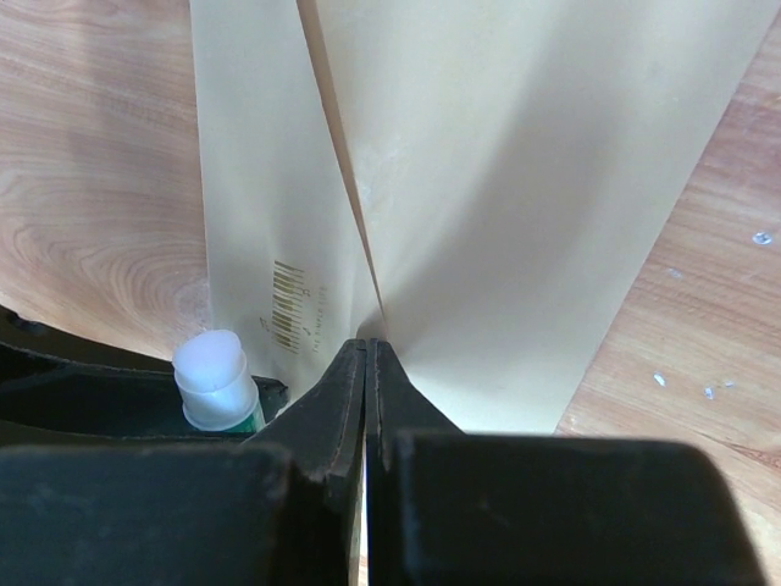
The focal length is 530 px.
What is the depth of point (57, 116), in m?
0.150
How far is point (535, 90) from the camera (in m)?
0.101
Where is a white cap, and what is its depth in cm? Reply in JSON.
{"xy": [210, 365], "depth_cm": 12.6}
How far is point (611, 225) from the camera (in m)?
0.109
